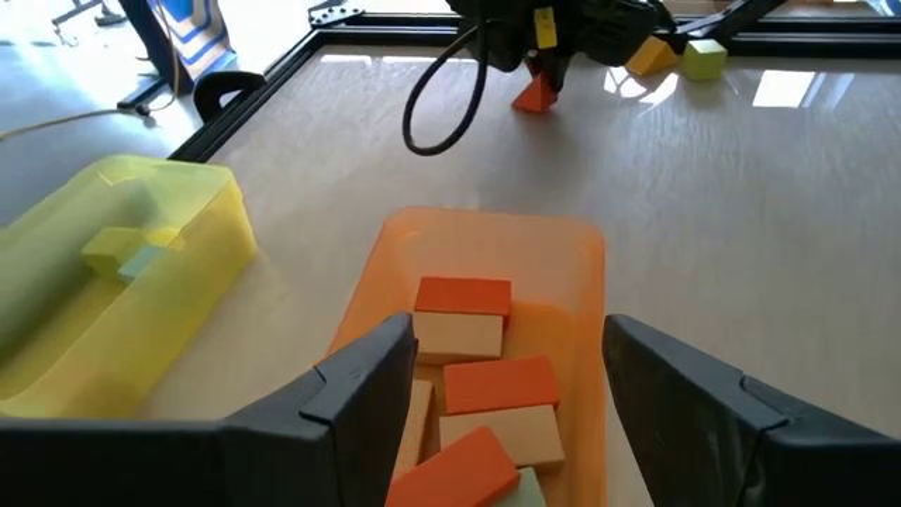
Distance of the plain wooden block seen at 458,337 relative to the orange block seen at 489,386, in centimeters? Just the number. 3.7
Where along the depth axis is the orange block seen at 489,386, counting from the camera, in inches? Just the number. 9.7
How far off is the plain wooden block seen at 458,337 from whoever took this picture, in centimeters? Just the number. 27.0
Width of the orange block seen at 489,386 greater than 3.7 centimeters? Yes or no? No.
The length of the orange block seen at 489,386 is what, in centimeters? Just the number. 5.9
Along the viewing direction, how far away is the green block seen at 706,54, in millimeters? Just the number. 464
